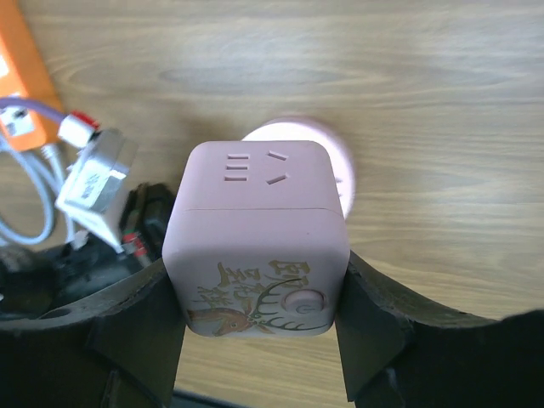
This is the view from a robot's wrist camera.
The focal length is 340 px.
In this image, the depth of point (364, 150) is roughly 26.2 centimeters.
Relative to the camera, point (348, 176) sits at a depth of 26.5 centimeters.
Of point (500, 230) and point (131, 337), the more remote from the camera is point (500, 230).
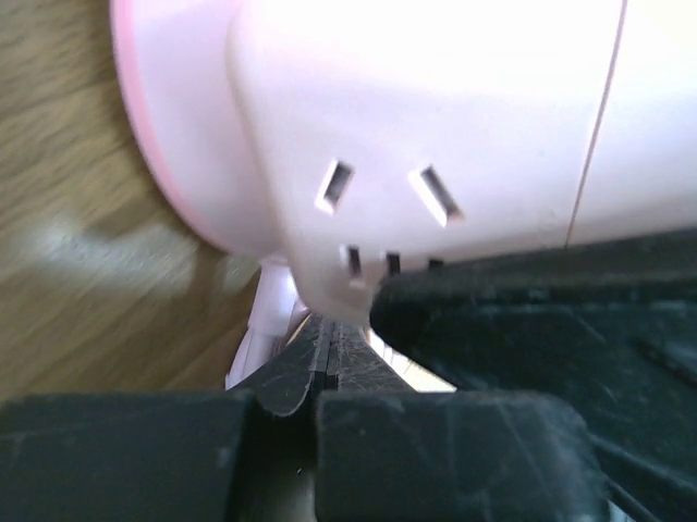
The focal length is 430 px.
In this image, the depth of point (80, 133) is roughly 8.1 centimeters.
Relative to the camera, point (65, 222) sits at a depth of 8.2 centimeters.
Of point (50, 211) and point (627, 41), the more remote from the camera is point (50, 211).
